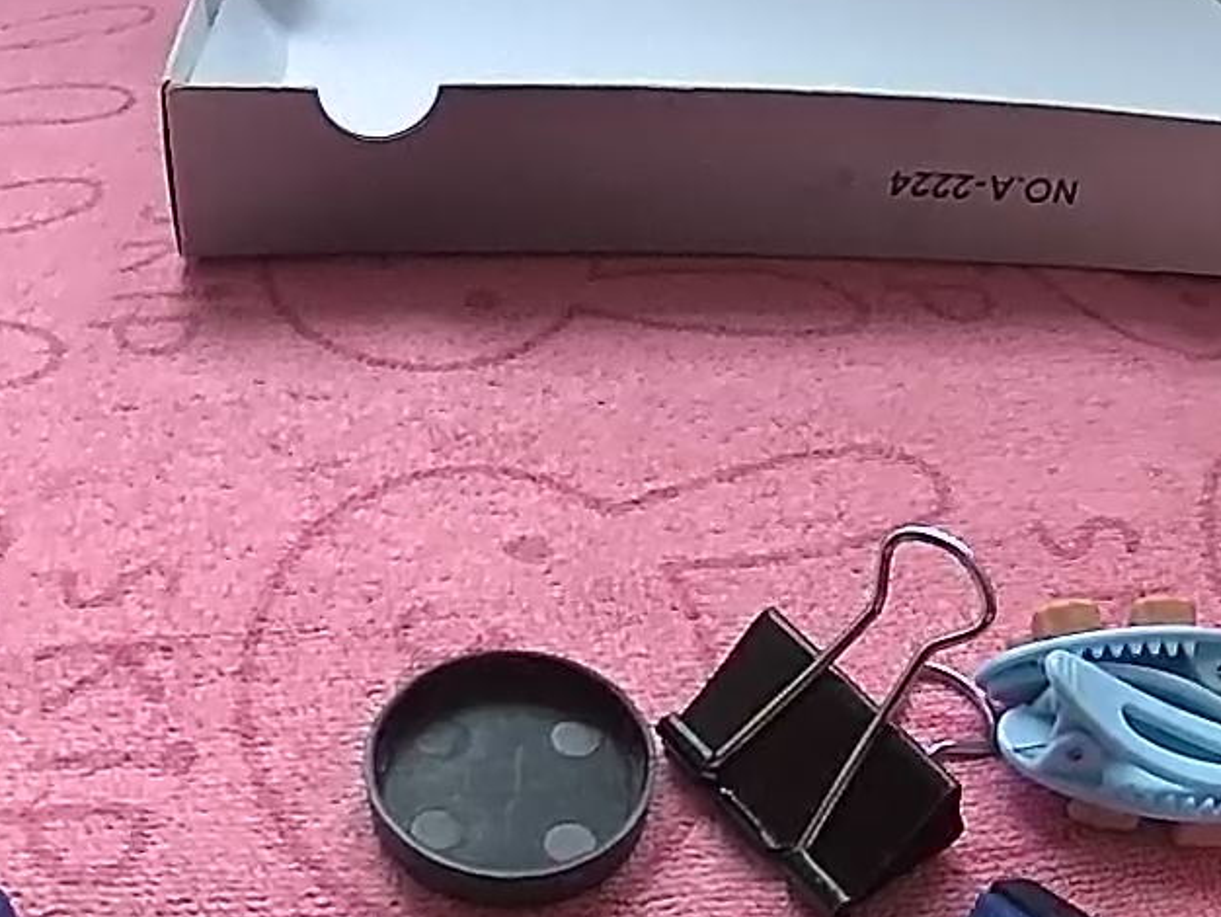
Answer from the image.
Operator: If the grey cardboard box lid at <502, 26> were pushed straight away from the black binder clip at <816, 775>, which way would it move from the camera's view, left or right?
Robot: Left
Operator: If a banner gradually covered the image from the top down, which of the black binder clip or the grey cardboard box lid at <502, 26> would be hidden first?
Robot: The grey cardboard box lid
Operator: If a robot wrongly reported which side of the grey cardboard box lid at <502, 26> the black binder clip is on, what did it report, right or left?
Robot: Left
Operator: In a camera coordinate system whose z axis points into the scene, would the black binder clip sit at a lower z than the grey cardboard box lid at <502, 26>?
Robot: Yes
